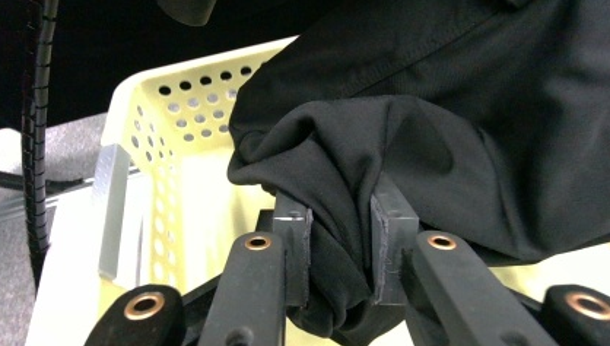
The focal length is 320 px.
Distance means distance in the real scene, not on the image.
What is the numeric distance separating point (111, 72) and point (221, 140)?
43.64 inches

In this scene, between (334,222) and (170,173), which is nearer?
(334,222)

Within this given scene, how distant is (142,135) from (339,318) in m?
0.181

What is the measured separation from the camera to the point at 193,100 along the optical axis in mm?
240

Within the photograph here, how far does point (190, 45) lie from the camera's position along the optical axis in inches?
41.54

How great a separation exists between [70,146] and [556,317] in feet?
5.274

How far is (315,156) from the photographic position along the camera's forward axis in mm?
94

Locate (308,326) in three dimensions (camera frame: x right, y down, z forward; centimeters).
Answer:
(0.1, 4.4, 9.2)

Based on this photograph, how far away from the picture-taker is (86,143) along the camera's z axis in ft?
4.264

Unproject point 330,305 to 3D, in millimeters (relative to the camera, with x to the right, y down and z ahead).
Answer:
(7, 37, 89)

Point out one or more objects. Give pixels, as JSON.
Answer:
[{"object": "black cloth", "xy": [403, 135]}]

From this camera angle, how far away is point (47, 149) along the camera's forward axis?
4.275 ft

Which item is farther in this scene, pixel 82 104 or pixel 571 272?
pixel 82 104

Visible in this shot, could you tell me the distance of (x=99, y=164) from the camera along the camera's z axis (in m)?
0.170

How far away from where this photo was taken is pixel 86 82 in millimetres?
1160

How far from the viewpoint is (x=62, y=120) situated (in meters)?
1.314

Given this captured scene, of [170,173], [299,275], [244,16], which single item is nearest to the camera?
[299,275]

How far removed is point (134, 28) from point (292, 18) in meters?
0.500
